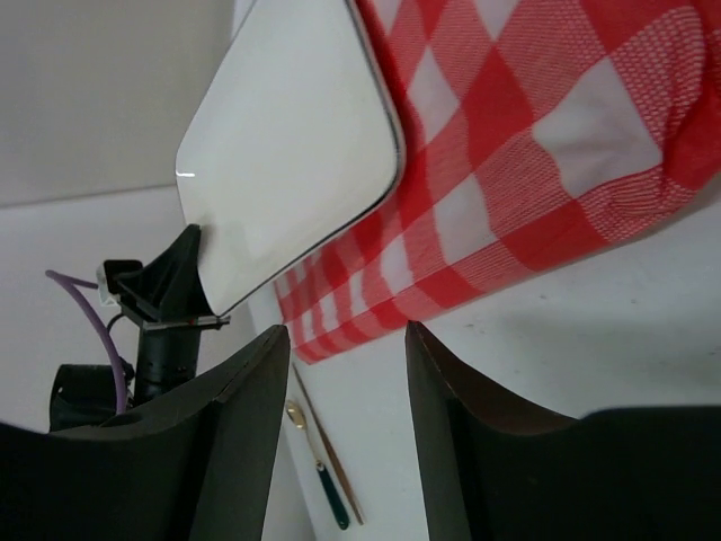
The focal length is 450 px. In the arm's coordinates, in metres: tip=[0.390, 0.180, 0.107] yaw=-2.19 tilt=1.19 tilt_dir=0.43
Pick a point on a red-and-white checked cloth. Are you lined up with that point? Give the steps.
Red-and-white checked cloth: pixel (561, 118)
Spot straight below the gripper: (526, 288)
Offset right in the image ~ 0.030 m
Offset up in the image ~ 0.067 m
Image right, in the arm's axes = (cos(yaw), sin(yaw)) = (cos(-2.19), sin(-2.19)) = (-0.580, -0.814)
Image up, in the arm's axes = (-sin(yaw), cos(yaw)) = (0.814, -0.580)
Move = offset right * image right + offset up * image up = 0.030 * (-0.580, -0.814) + 0.067 * (0.814, -0.580) = (0.037, -0.063) m
New position = tip + move = (0.390, 0.180) + (0.037, -0.063) = (0.427, 0.117) m
Length of the move = sqrt(0.037**2 + (-0.063)**2) = 0.073 m
Lined up (within 0.02 m)? 0.073 >= 0.02, so no
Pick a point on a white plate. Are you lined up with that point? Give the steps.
White plate: pixel (291, 151)
Spot straight below the gripper: (526, 288)
Offset right in the image ~ -0.147 m
Offset up in the image ~ 0.040 m
Image right, in the arm's axes = (cos(yaw), sin(yaw)) = (cos(-2.19), sin(-2.19)) = (-0.580, -0.814)
Image up, in the arm's axes = (-sin(yaw), cos(yaw)) = (0.814, -0.580)
Move = offset right * image right + offset up * image up = -0.147 * (-0.580, -0.814) + 0.040 * (0.814, -0.580) = (0.118, 0.096) m
New position = tip + move = (0.390, 0.180) + (0.118, 0.096) = (0.508, 0.276) m
Length of the move = sqrt(0.118**2 + 0.096**2) = 0.152 m
Lined up (within 0.02 m)? 0.152 >= 0.02, so no
